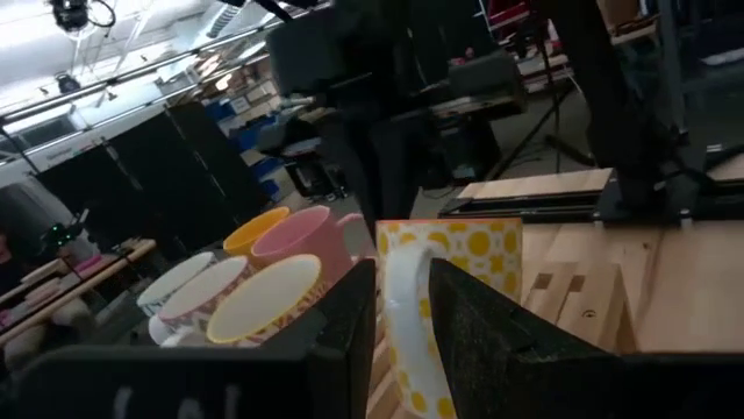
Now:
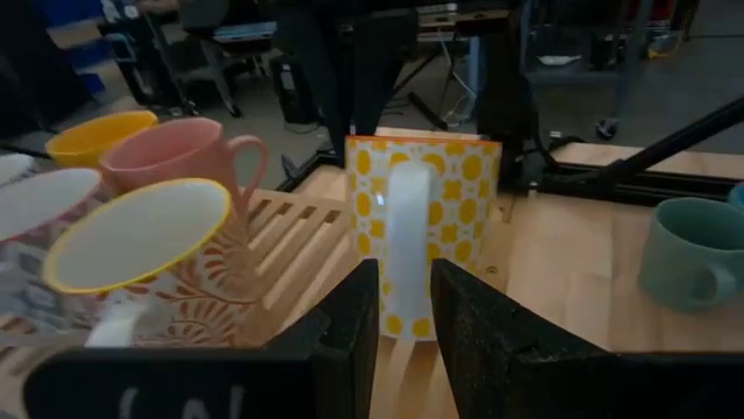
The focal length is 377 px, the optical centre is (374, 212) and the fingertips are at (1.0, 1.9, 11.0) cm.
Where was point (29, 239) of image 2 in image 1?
[204, 309]
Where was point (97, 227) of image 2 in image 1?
[238, 298]
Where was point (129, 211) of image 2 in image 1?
[258, 284]
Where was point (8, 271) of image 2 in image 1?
[194, 333]
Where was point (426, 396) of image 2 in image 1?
out of view
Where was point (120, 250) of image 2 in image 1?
[252, 314]
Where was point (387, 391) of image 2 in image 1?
out of view
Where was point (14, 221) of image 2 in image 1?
[196, 298]
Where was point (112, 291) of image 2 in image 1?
[240, 341]
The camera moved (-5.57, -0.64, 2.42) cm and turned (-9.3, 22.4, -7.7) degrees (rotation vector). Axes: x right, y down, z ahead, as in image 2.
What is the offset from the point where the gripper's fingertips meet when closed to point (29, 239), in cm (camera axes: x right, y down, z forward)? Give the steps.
In image 1: (204, 309)
Lens distortion: small
Corrected for the turn = (204, 309) rotated by (9.3, -22.4, 7.7) degrees = (-28, 224)
Shift in x = -28 - 29 = -57 px
Pixels from centre = -28 - 374 = -402 px
Depth = (focal length * move right - pixels from centre * move ahead) / shift = (377 * (-5.57) - (-402) * 2.42) / (-57) = (-2099.89 - (-972.84)) / (-57) = -1127.05 / (-57) = 19.8 cm
Right of the camera: about -18.4 cm
Down from the camera: about 1.4 cm
Offset = (right, down, depth) - fingertips = (-18.4, 1.4, 19.8) - (1.0, 1.9, 11.0) = (-19.4, -0.5, 8.8) cm
Would closing now pinch that exact spot? no
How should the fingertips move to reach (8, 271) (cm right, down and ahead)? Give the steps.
In image 1: (194, 333)
Lens distortion: small
Corrected for the turn = (194, 333) rotated by (9.3, -22.4, 7.7) degrees = (-46, 253)
Shift in x = -46 - 8 = -54 px
Pixels from centre = -46 - 374 = -420 px
Depth = (focal length * move right - pixels from centre * move ahead) / shift = (377 * (-5.57) - (-420) * 2.42) / (-54) = (-2099.89 - (-1016.4)) / (-54) = -1083.49 / (-54) = 20.1 cm
Right of the camera: about -19.7 cm
Down from the camera: about 3.2 cm
Offset = (right, down, depth) - fingertips = (-19.7, 3.2, 20.1) - (1.0, 1.9, 11.0) = (-20.7, 1.3, 9.1) cm
Would closing now pinch that exact spot? no
